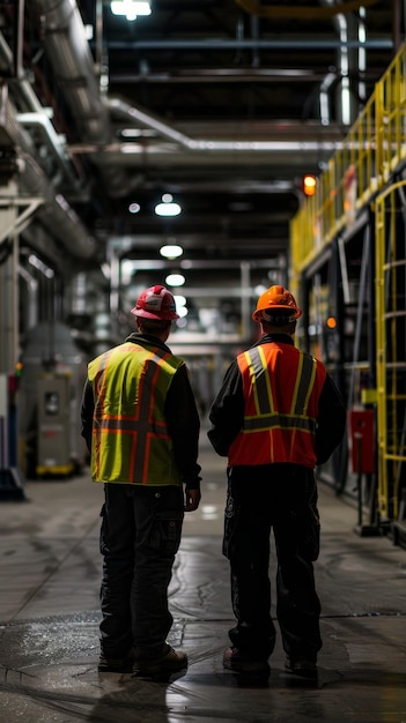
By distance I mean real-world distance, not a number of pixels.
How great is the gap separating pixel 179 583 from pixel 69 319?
15393 mm

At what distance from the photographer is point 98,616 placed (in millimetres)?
6129

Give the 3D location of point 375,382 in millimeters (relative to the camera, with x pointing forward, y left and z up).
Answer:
(10070, -1834, -228)

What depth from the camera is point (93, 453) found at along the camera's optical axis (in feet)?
16.4

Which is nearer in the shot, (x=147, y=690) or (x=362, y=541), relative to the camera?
(x=147, y=690)

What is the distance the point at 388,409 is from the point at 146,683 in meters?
5.59

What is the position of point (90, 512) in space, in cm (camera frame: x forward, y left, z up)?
(1195, 142, -191)

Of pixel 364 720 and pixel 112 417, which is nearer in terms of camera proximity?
pixel 364 720

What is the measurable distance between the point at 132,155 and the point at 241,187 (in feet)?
16.3

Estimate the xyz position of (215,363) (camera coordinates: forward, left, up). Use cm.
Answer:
(3394, -46, -6)

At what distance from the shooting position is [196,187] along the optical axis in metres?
22.1

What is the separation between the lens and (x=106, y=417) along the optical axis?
491 centimetres

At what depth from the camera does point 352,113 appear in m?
18.6

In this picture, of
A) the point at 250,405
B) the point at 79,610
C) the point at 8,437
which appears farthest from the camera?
the point at 8,437

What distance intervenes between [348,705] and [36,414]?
1368 cm

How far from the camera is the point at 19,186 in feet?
46.1

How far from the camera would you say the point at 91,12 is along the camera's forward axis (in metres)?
15.9

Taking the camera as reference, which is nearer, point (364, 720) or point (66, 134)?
point (364, 720)

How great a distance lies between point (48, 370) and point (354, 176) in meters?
7.74

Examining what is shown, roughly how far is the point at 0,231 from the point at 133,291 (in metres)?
19.1

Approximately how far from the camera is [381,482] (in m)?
9.55

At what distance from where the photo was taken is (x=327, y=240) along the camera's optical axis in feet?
47.9

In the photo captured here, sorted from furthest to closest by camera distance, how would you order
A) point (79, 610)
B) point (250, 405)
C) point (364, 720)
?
point (79, 610) > point (250, 405) > point (364, 720)
